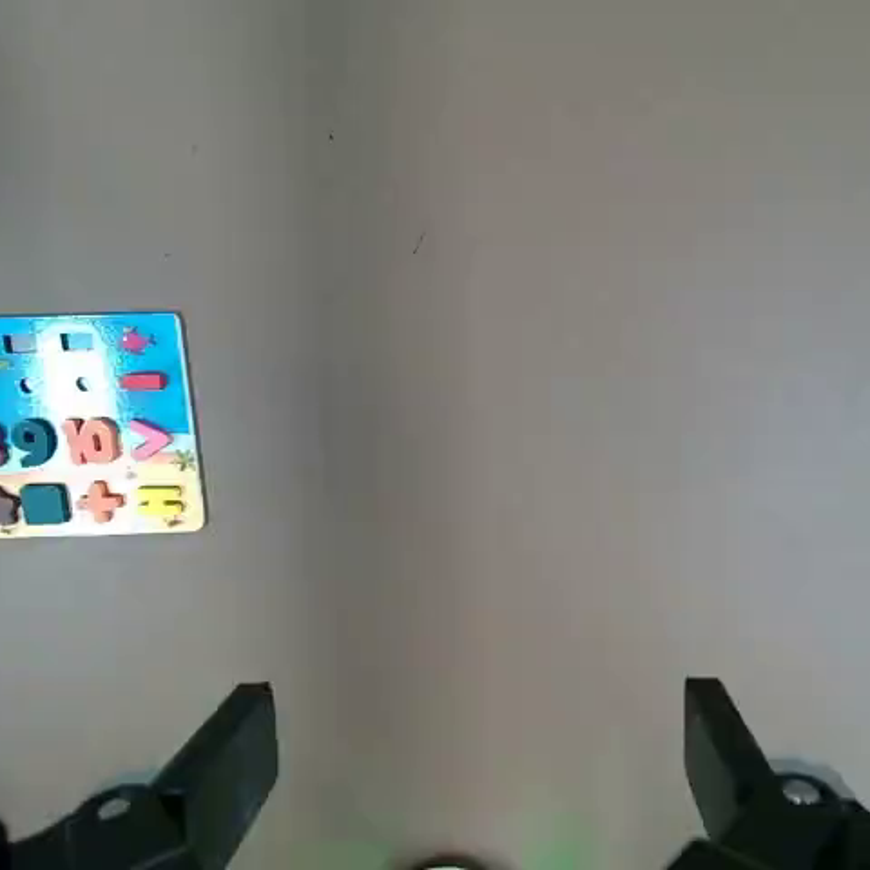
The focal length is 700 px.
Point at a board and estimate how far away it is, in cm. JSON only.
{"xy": [69, 417], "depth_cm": 55.4}
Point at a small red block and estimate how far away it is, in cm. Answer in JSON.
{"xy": [142, 379], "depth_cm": 55.0}
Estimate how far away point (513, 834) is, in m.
0.641
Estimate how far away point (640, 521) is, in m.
0.583
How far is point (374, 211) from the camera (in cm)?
53.2
